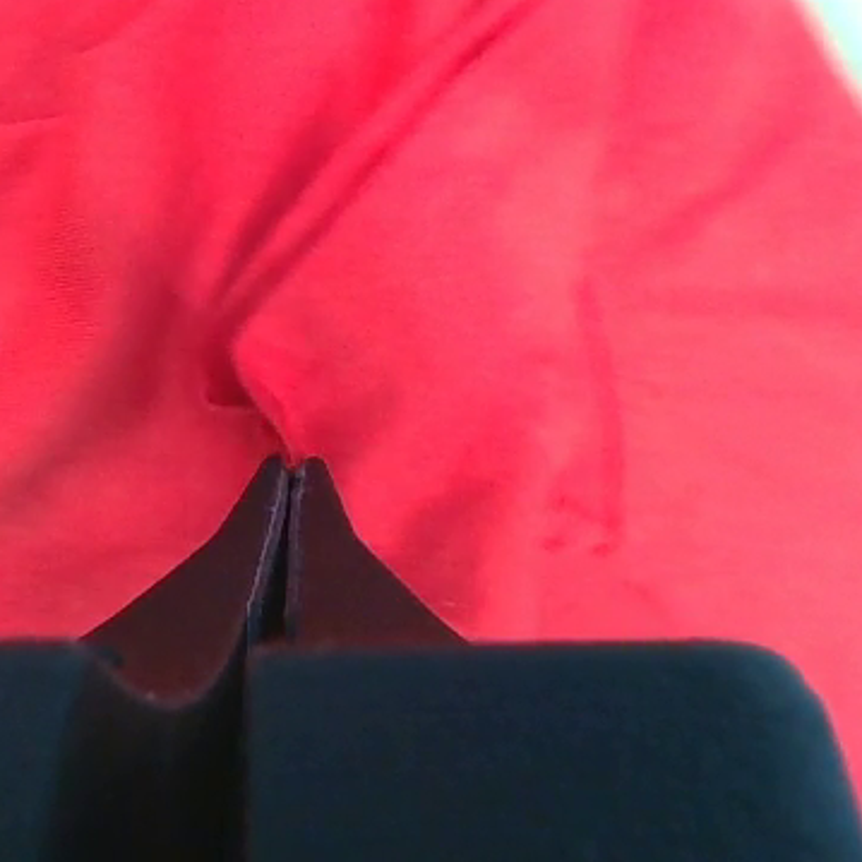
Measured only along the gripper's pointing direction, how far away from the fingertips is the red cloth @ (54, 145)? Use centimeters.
3.7 cm

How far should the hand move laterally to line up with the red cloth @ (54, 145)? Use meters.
Left by 0.036 m

